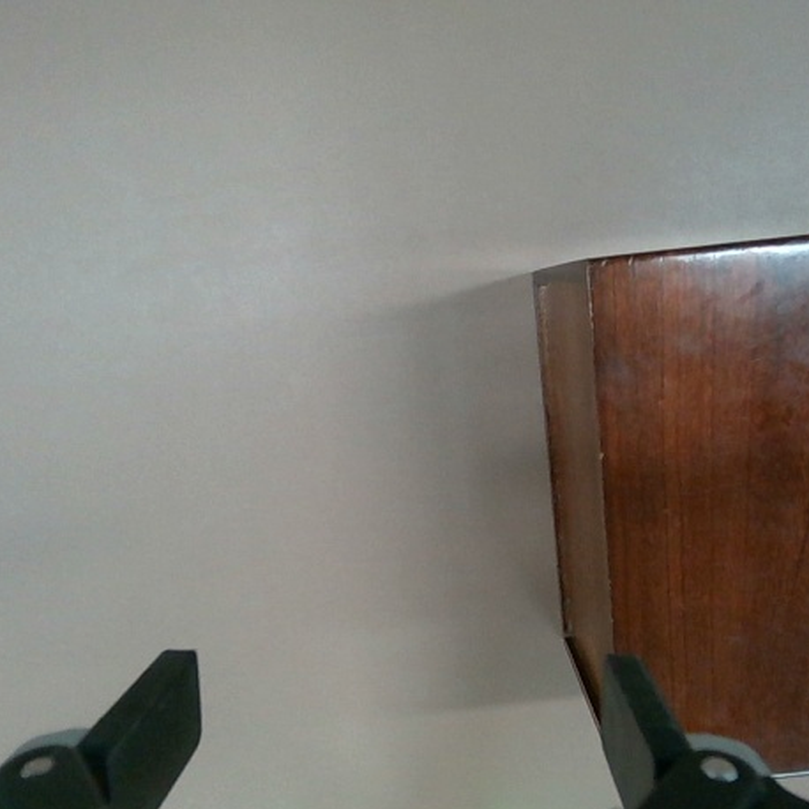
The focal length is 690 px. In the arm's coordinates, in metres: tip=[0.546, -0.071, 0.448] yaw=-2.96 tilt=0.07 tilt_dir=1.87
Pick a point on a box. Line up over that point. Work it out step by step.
Box: pixel (792, 514)
Spot straight below the gripper: (428, 423)
Error right in the picture ≈ 0.222 m
Error up in the picture ≈ -0.031 m
Picture right, in the arm's axes = (cos(yaw), sin(yaw)) = (cos(-2.96), sin(-2.96)) = (-0.984, -0.181)
Picture up, in the arm's axes = (-sin(yaw), cos(yaw)) = (0.181, -0.984)
Move = error right × picture right + error up × picture up = 0.222 × (-0.984, -0.181) + (-0.031) × (0.181, -0.984) = (-0.224, -0.010) m
New position = tip + move = (0.546, -0.071) + (-0.224, -0.010) = (0.322, -0.081) m
Distance to move = √((-0.224)² + (-0.010)²) = 0.224 m
Lined up before moving (within 0.02 m)? 0.224 ≥ 0.02, so no
